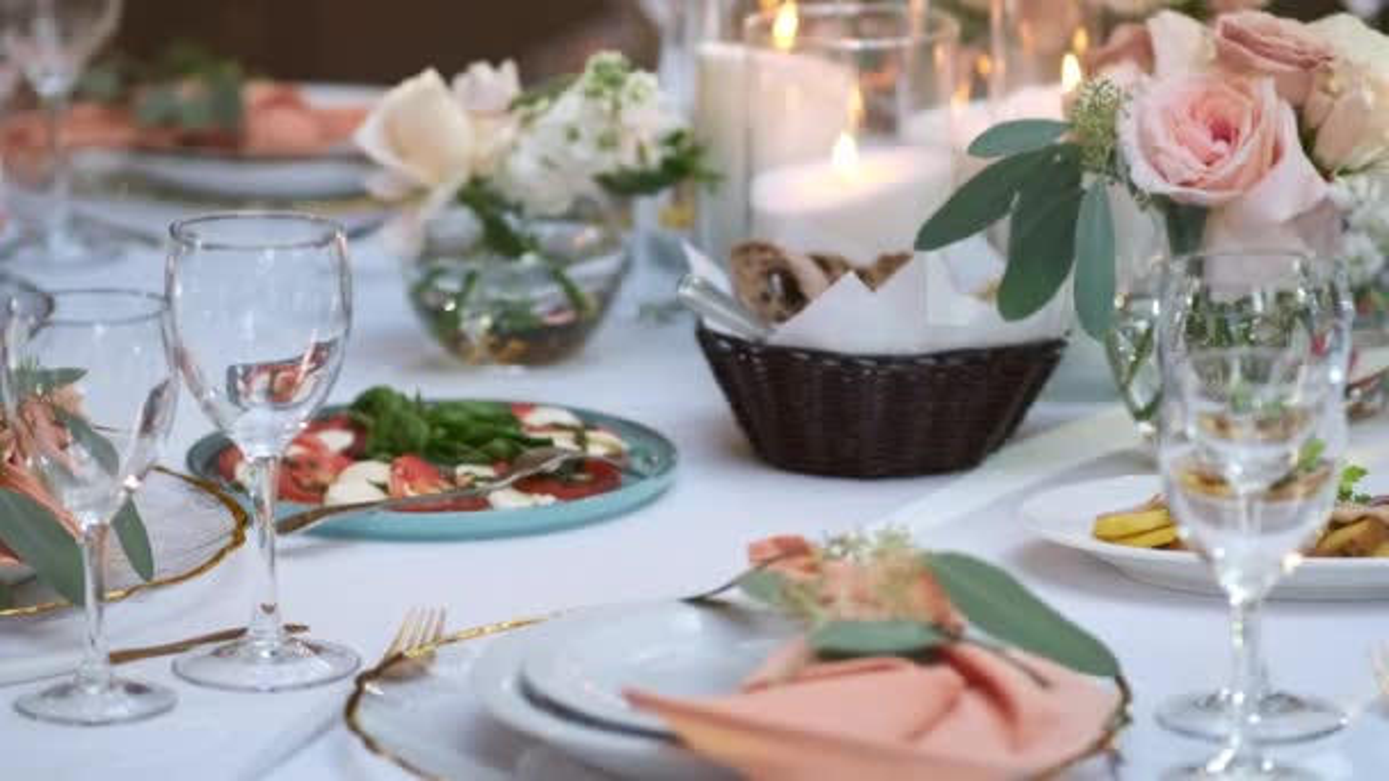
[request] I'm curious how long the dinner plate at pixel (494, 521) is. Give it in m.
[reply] 0.262 metres
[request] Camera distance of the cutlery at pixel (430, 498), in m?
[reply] 2.003 metres
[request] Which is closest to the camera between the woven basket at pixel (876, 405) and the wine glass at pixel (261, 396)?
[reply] The wine glass
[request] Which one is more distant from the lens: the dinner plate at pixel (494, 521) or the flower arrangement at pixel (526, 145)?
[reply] The flower arrangement
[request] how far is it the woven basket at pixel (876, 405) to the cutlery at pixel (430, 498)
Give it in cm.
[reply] 26.7 centimetres
